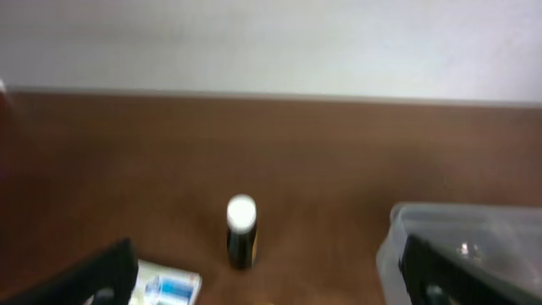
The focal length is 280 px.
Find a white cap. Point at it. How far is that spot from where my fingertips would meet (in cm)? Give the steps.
Where the fingertips would meet: at (269, 250), depth ≈ 9.5 cm
White cap: at (241, 206), depth ≈ 28.4 cm
Forward = object depth − fingertip depth = 28.4 − 9.5 = 18.9 cm
Right of the fingertips ≈ -3.0 cm
Down from the fingertips ≈ 2.1 cm
Straight-line distance = √(forward² + right² + down²) = √(18.9² + (-3.0)² + 2.1²) = 19.3 cm
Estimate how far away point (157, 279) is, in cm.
30.2
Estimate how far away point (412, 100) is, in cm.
64.7
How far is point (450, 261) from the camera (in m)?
0.072
